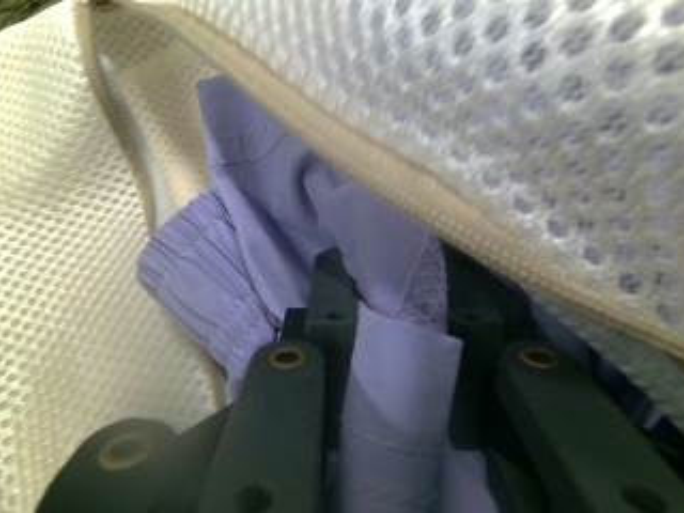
Q1. So how far away from us is the surface at (439, 349) in this picture? [centimetres] Digits only.
A1. 7.0

Q2. Estimate how far from the lens the lilac garment at (394, 394) is. [centimetres] Digits only.
A2. 7.0

Q3. Give the 3D distance separating the lilac garment at (394, 394) and the surface at (122, 24). [centimetres] Digits only.
A3. 15.2

Q4. How far would I have to move to get from the surface at (390, 349) to the surface at (439, 349) in a straight line? [centimetres] Digits only.
A4. 0.7

Q5. Next, the distance between the surface at (69, 24) and the surface at (424, 266). [centimetres] Digits only.
A5. 14.7

Q6. I need to know: is the surface at (424, 266) nearer the camera than the surface at (69, 24) is?
A6. yes

Q7. From the camera, how far is the surface at (18, 246)? [centimetres] Digits only.
A7. 15.0

